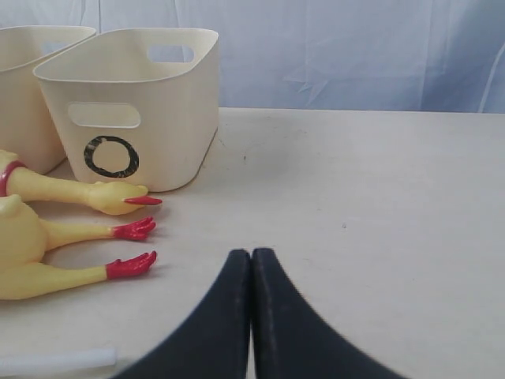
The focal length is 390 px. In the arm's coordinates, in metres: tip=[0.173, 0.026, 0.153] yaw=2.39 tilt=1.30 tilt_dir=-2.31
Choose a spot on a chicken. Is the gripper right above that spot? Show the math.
Chicken: pixel (28, 236)
Going straight down, the gripper lands: below the image
Offset right in the image ≈ -0.197 m
Offset up in the image ≈ 0.172 m
Image right, in the arm's axes = (cos(yaw), sin(yaw)) = (cos(2.39), sin(2.39)) = (-0.731, 0.683)
Image up, in the arm's axes = (-sin(yaw), cos(yaw)) = (-0.683, -0.731)
Move = offset right × image right + offset up × image up = -0.197 × (-0.731, 0.683) + 0.172 × (-0.683, -0.731) = (0.027, -0.260) m
Goal = tip + move = (0.173, 0.026) + (0.027, -0.260) = (0.200, -0.234) m
Length of the move = √(0.027² + (-0.260)²) = 0.261 m
Lined up (within 0.02 m)? 0.261 ≥ 0.02, so no
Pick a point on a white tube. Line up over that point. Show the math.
White tube: pixel (25, 365)
Going straight down, the gripper lands: below the image
Offset right in the image ≈ -0.159 m
Offset up in the image ≈ 0.066 m
Image right, in the arm's axes = (cos(yaw), sin(yaw)) = (cos(2.39), sin(2.39)) = (-0.731, 0.683)
Image up, in the arm's axes = (-sin(yaw), cos(yaw)) = (-0.683, -0.731)
Move = offset right × image right + offset up × image up = -0.159 × (-0.731, 0.683) + 0.066 × (-0.683, -0.731) = (0.071, -0.157) m
Goal = tip + move = (0.173, 0.026) + (0.071, -0.157) = (0.244, -0.131) m
Length of the move = √(0.071² + (-0.157)²) = 0.172 m
Lined up to begin with (within 0.02 m)? 0.172 ≥ 0.02, so no
